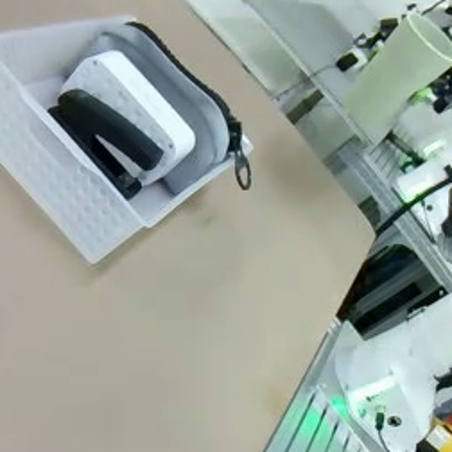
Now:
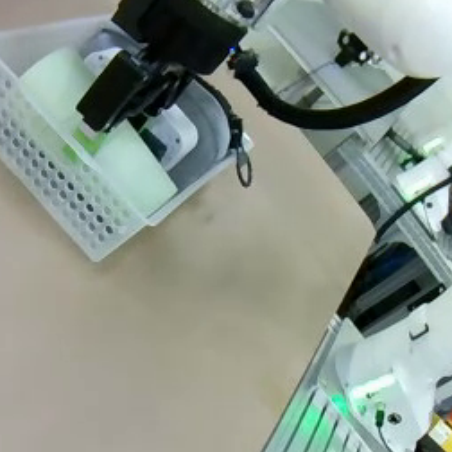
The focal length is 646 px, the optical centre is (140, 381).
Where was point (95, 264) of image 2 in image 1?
[93, 265]
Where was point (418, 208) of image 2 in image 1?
[418, 211]
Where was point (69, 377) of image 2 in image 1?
[67, 379]
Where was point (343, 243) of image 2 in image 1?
[343, 245]
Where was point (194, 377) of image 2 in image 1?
[193, 379]
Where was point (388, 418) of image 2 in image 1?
[388, 421]
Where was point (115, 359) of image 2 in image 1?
[114, 361]
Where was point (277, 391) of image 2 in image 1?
[276, 393]
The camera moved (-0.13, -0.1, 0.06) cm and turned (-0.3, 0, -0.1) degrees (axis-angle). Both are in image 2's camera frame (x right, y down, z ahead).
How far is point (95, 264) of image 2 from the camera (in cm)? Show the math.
Same point in image 1: (93, 265)
Lens distortion: small
Corrected for the turn = (93, 265) rotated by (0.3, 0, 0.1) degrees = (93, 261)
Parallax in y = 261 - 264 = -3 px, too small to triangulate
Depth ≈ 55.0 cm
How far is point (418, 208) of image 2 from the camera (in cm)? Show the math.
Same point in image 1: (418, 211)
Lens distortion: too large to triangulate
Depth ≈ 218.7 cm
